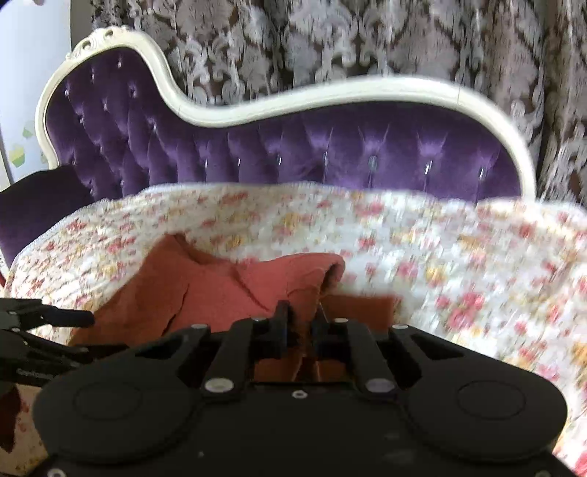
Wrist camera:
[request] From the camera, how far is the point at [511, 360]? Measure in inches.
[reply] 6.5 in.
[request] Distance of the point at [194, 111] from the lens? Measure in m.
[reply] 0.594 m.
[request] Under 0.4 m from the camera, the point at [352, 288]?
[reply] Yep.
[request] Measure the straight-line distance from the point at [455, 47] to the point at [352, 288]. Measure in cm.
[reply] 46.2 cm.
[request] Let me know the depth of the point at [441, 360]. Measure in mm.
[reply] 61 mm.
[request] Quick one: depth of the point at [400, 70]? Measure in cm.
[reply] 43.8 cm.
